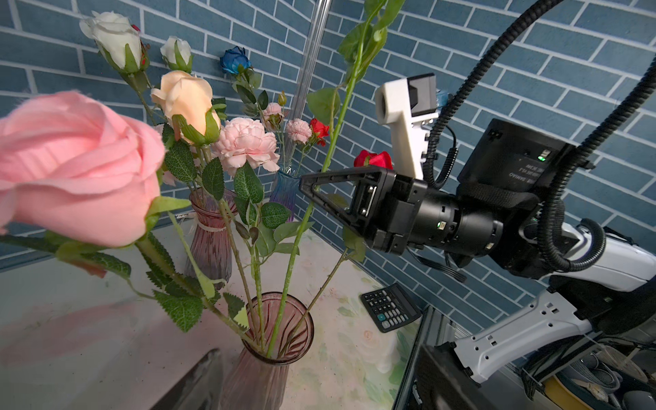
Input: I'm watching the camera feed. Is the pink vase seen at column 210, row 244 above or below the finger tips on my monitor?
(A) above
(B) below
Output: (A) above
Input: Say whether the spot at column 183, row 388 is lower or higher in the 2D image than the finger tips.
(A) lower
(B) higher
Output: (A) lower
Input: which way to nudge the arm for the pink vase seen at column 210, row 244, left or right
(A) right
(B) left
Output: (B) left
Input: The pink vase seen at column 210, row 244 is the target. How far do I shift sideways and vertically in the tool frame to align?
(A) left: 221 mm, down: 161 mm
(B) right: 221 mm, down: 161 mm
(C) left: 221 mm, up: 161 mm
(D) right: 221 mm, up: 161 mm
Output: (A) left: 221 mm, down: 161 mm
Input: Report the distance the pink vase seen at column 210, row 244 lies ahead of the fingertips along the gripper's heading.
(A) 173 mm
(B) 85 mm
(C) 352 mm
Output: (C) 352 mm
